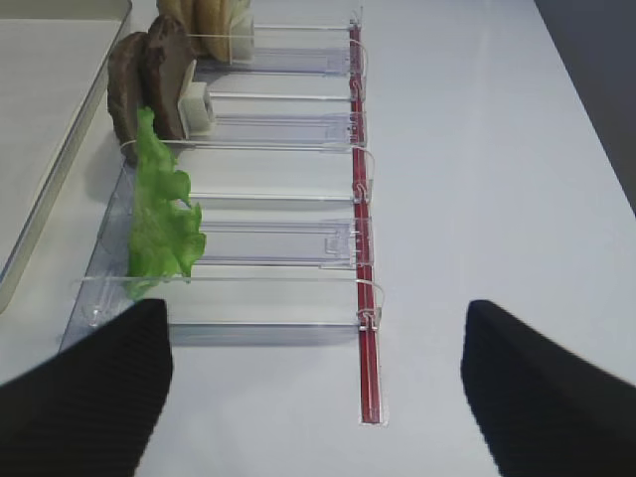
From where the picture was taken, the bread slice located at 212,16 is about 0.399 m away.
